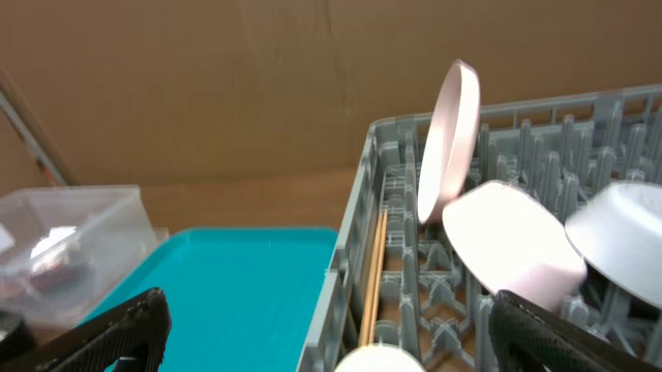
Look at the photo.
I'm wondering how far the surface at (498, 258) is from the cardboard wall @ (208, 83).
0.588m
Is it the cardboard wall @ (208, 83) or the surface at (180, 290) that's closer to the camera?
the surface at (180, 290)
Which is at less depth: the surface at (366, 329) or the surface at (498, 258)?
the surface at (498, 258)
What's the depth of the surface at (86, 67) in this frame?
0.695m
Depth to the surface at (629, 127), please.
0.461m
